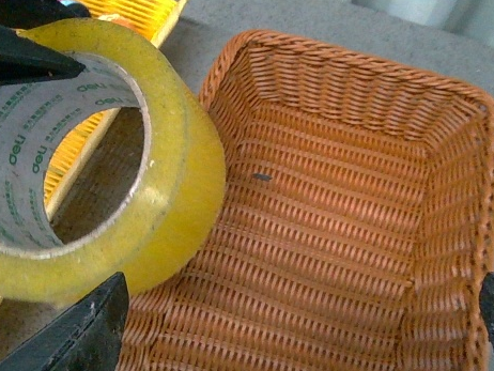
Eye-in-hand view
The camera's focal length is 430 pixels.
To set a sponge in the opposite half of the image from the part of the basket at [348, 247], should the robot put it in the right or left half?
left
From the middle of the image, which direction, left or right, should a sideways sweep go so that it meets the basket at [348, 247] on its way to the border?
right
